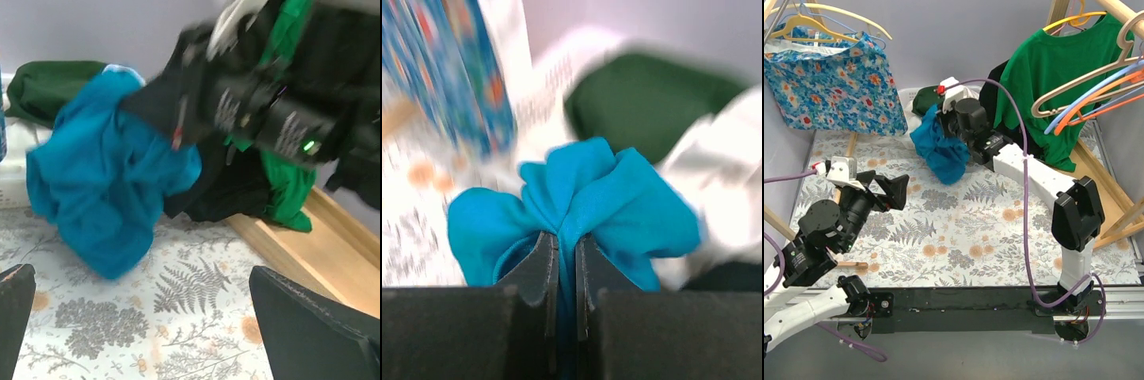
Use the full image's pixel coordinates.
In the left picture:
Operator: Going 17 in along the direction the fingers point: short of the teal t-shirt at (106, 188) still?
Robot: no
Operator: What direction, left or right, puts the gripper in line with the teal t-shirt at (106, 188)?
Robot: left
